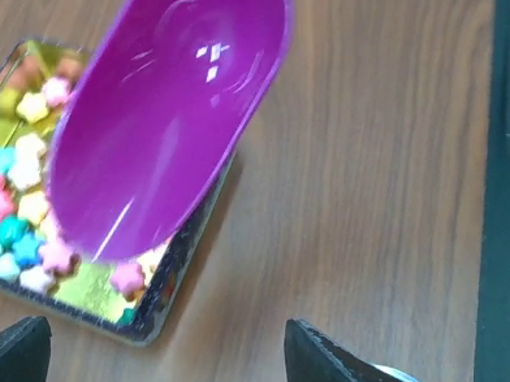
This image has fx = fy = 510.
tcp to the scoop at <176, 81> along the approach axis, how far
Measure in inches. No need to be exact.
4 in
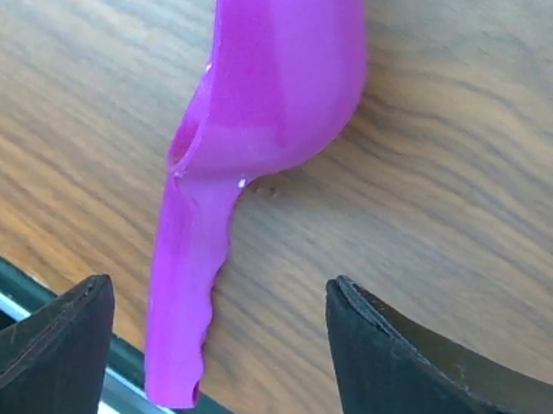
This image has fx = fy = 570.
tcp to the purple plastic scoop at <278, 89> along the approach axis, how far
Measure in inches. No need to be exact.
1 in
